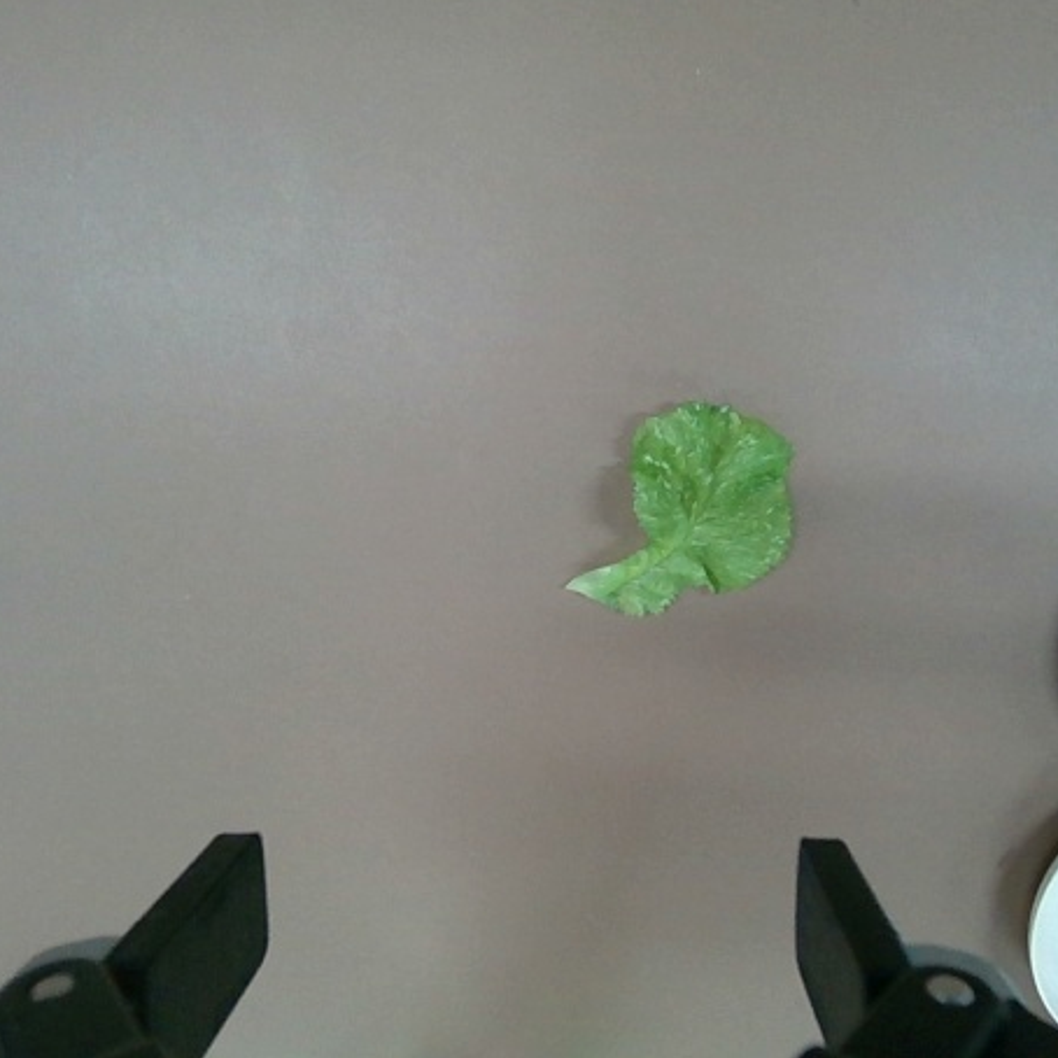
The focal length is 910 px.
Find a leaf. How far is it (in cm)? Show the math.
Position in the image: (711, 504)
Edges: (658, 611), (745, 418)
Size in the image = sqrt((745 - 658)^2 + (611 - 418)^2) = 212 px
True size: about 14.2 cm
Depth = focal length * true size / size in the image = 910 * 14.2 / 212 = 61.0 cm
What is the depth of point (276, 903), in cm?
65.3
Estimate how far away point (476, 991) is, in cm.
67.5
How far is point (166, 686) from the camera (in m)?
0.62
